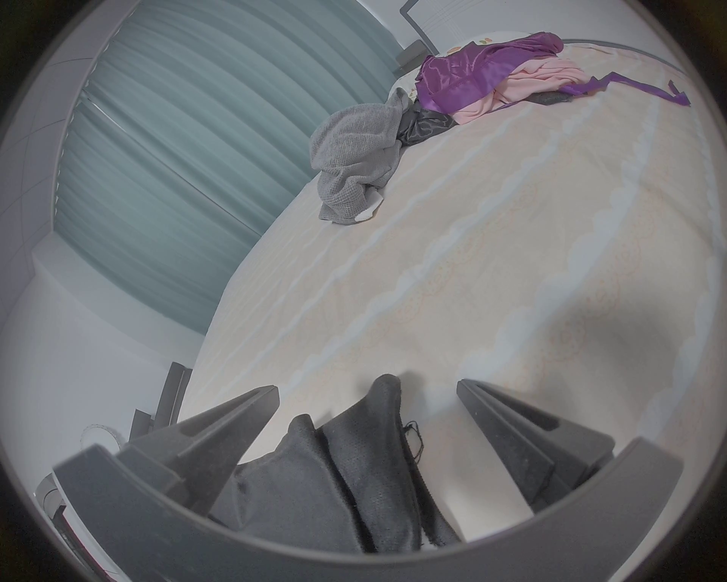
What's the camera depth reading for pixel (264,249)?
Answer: About 72.3 cm
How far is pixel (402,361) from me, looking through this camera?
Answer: About 11.3 cm
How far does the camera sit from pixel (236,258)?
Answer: About 150.7 cm
